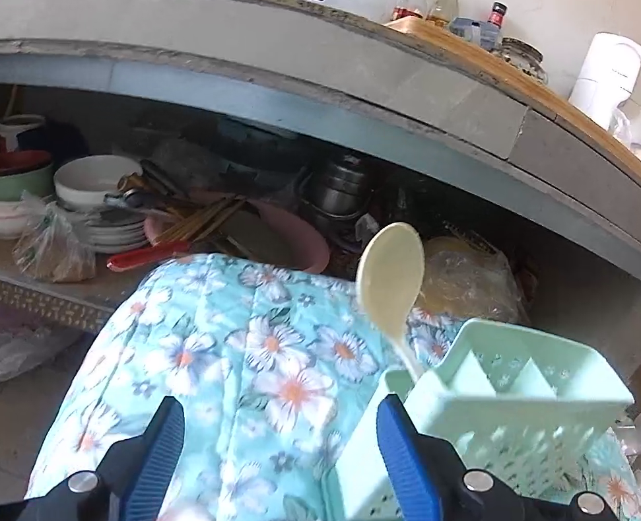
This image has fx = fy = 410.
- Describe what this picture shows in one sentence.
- A gripper with blue-padded jaws is in front of a pale green perforated caddy and a cream spoon on a light blue floral cloth, with a cluttered shelf of dishes and utensils under a grey counter behind.
- closest to cam between the mint green perforated caddy at (x=497, y=419) and the floral cloth at (x=267, y=360)?
- The mint green perforated caddy is closer to the camera.
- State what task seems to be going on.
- Apparently putting a spoon into or taking it out of a caddy
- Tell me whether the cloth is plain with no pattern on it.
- No, it has flowers.
